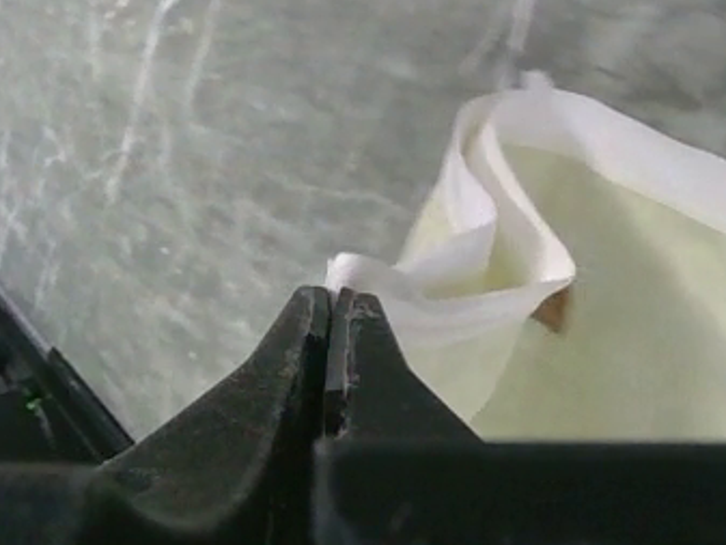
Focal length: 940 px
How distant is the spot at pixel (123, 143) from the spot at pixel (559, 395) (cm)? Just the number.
23.5
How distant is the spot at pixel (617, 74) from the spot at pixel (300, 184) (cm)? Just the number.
12.8
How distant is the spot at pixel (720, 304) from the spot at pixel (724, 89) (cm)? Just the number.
4.7
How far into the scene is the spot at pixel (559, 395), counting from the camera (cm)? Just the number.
23.3
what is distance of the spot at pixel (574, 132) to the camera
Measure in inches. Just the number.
8.5
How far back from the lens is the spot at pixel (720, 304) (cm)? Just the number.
20.4
